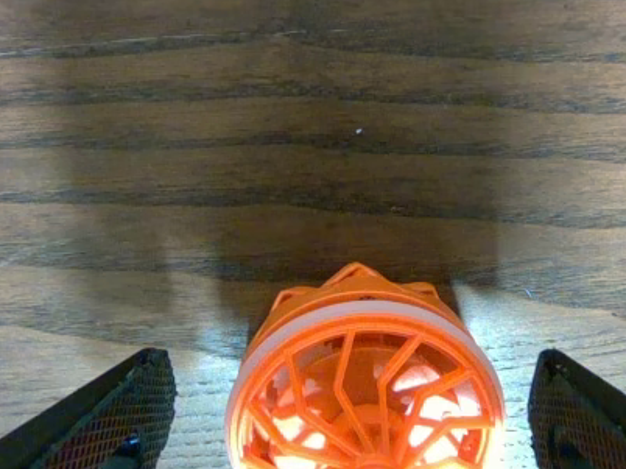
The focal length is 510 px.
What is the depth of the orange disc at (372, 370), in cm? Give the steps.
Physical span ≈ 4.4 cm
Opposite edges: (240, 370), (492, 370)
Apparent span = 492 − 240 = 252 px
Distance from the camera = focal length × physical span ÷ apparent span = 510 × 4.4 ÷ 252 = 8.9 cm
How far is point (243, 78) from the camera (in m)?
0.100
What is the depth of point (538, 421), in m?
0.087
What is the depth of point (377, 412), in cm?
8.6
